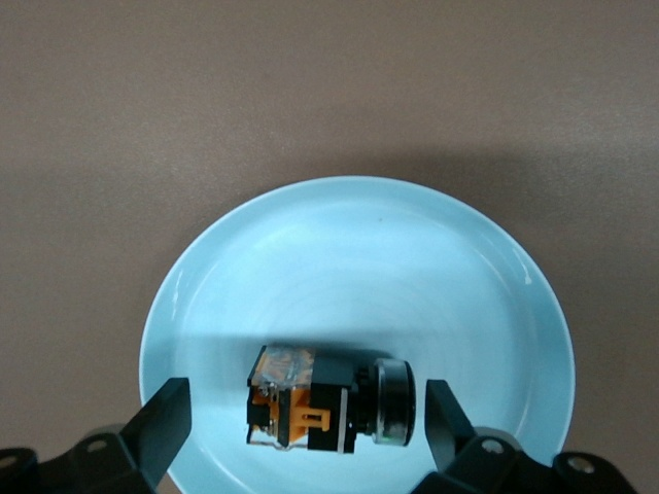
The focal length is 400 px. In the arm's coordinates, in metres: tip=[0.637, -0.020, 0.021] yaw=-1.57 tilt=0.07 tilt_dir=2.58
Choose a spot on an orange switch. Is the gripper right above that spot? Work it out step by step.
Orange switch: pixel (331, 399)
Where the gripper would land: (307, 402)
Gap right in the picture ≈ 0.010 m
Gap up in the picture ≈ 0.006 m
Picture right, in the arm's axes = (cos(yaw), sin(yaw)) = (cos(-1.57), sin(-1.57)) = (0.001, -1.000)
Picture up, in the arm's axes = (-sin(yaw), cos(yaw)) = (1.000, 0.001)
Move = gap right * picture right + gap up * picture up = 0.010 * (0.001, -1.000) + 0.006 * (1.000, 0.001) = (0.006, -0.010) m
Target = tip + move = (0.637, -0.020) + (0.006, -0.010) = (0.643, -0.030) m
Distance to move = sqrt(0.006^2 + (-0.010)^2) = 0.012 m
Lined up (within 0.02 m)? 0.012 < 0.02, so yes
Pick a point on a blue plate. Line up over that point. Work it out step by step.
Blue plate: pixel (359, 237)
Where the gripper would land: (307, 402)
Gap right in the picture ≈ 0.022 m
Gap up in the picture ≈ 0.067 m
Picture right, in the arm's axes = (cos(yaw), sin(yaw)) = (cos(-1.57), sin(-1.57)) = (0.001, -1.000)
Picture up, in the arm's axes = (-sin(yaw), cos(yaw)) = (1.000, 0.001)
Move = gap right * picture right + gap up * picture up = 0.022 * (0.001, -1.000) + 0.067 * (1.000, 0.001) = (0.067, -0.022) m
Target = tip + move = (0.637, -0.020) + (0.067, -0.022) = (0.704, -0.042) m
Distance to move = sqrt(0.067^2 + (-0.022)^2) = 0.071 m
Lined up before moving (within 0.02 m)? 0.071 >= 0.02, so no
